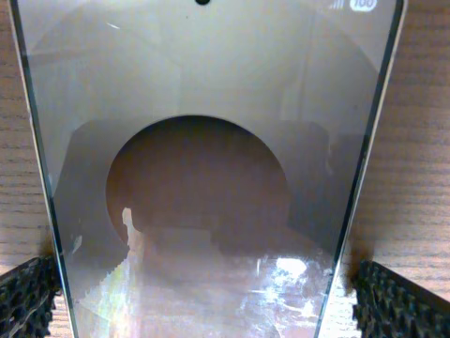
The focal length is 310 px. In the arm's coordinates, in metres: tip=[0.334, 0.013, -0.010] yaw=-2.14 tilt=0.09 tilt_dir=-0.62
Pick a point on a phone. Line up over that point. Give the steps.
Phone: at (204, 99)
Where the gripper would land: (209, 277)
Offset right in the picture: about -0.001 m
Offset up in the picture: about 0.055 m
Picture right, in the arm's axes = (cos(yaw), sin(yaw)) = (cos(-2.14), sin(-2.14)) = (-0.539, -0.842)
Picture up, in the arm's axes = (-sin(yaw), cos(yaw)) = (0.842, -0.539)
Move = offset right * picture right + offset up * picture up = -0.001 * (-0.539, -0.842) + 0.055 * (0.842, -0.539) = (0.047, -0.029) m
Goal = tip + move = (0.334, 0.013) + (0.047, -0.029) = (0.381, -0.016) m
Length of the move = sqrt(0.047^2 + (-0.029)^2) = 0.055 m
Lined up before moving (within 0.02 m)? 0.055 >= 0.02, so no
